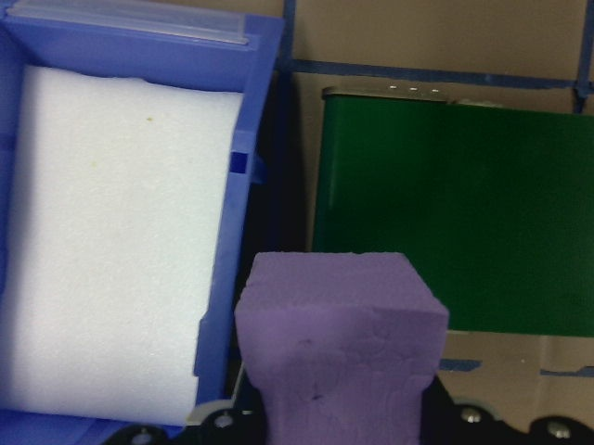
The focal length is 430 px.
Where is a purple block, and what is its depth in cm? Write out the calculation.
Location: (341, 331)
Edges: (240, 349), (442, 349)
Apparent span = 442 - 240 = 202 px
True span ~ 6.8 cm
Distance from the camera = focal length * true span / apparent span = 430 * 6.8 / 202 = 14.5 cm
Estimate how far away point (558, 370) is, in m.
0.367
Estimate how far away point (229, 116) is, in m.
0.319
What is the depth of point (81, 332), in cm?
32.8
